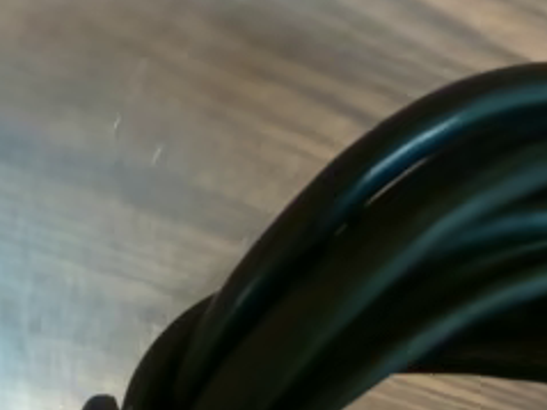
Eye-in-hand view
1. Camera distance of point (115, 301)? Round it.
20 centimetres
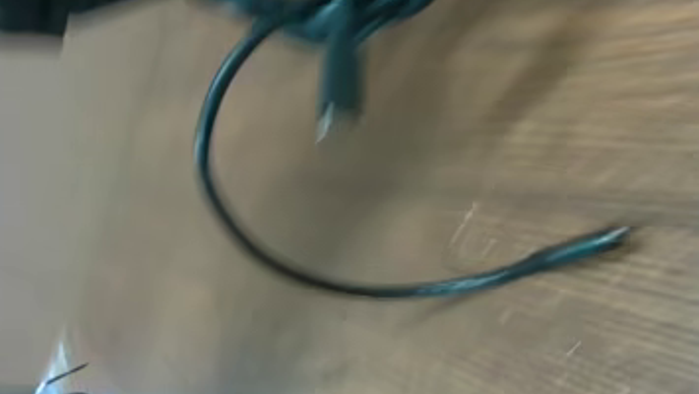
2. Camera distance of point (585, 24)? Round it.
22 centimetres
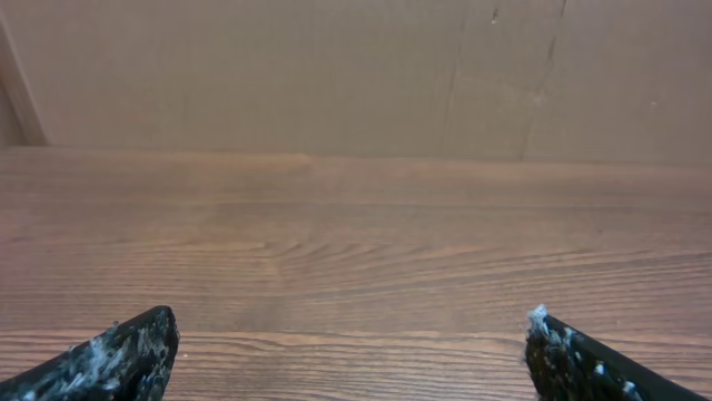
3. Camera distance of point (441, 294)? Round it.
34 centimetres
